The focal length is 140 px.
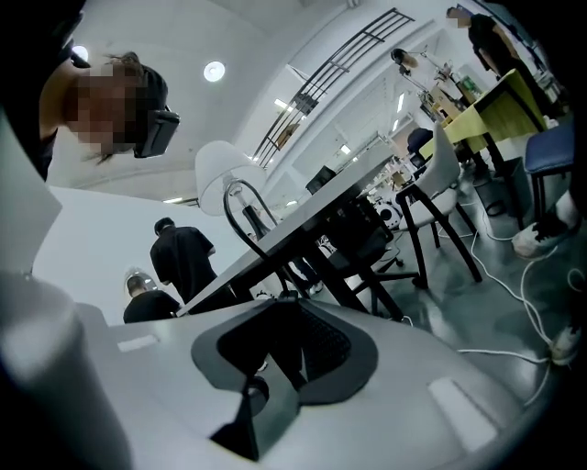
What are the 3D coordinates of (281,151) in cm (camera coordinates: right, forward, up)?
(-24.6, 321.5, 202.1)

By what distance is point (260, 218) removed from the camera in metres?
0.369

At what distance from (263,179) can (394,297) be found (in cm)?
109.1

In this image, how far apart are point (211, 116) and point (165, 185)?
2786 mm

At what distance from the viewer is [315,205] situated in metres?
0.123

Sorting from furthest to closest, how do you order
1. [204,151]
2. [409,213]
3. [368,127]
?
1. [368,127]
2. [409,213]
3. [204,151]

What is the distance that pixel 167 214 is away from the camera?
1823mm

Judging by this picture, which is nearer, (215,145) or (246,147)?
(215,145)

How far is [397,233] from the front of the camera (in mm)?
1669

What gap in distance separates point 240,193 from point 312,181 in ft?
3.483

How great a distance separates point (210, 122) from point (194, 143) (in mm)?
871

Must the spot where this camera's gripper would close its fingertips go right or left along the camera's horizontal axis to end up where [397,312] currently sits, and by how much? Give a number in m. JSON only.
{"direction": "right", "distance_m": 0.588}

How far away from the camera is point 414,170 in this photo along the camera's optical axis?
77.98 inches

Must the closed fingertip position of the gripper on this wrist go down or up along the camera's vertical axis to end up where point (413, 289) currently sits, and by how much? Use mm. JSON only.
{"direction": "down", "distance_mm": 335}

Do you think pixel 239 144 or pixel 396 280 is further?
pixel 239 144

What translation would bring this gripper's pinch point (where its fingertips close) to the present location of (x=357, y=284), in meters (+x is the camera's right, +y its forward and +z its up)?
(0.664, 1.143, -0.463)

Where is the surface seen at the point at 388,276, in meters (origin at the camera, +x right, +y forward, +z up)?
(0.693, 0.843, -0.318)

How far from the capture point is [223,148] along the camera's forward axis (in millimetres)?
337

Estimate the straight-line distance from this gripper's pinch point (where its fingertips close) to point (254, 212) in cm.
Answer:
29.9

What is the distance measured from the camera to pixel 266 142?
365.5 cm

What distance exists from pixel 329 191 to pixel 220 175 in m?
0.279

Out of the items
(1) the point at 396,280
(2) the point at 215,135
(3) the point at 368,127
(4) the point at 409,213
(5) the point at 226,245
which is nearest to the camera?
(4) the point at 409,213

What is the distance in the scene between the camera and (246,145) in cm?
443.7

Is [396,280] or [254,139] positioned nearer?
[396,280]

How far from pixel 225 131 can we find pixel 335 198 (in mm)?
5356

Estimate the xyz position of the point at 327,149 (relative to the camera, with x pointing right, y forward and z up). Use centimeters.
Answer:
(103.8, 348.8, 232.3)

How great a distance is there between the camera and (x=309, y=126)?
2.661 meters
